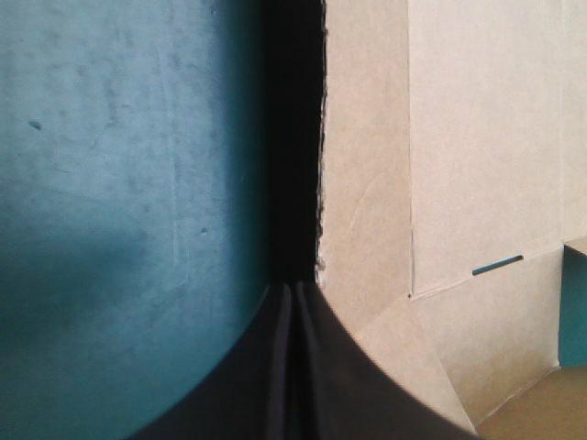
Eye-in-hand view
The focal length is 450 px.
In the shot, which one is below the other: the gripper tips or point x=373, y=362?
point x=373, y=362
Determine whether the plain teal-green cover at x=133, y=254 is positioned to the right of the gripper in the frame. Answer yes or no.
no
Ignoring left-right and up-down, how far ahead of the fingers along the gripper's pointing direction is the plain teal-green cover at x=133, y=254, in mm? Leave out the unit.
49
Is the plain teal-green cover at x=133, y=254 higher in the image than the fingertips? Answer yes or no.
yes
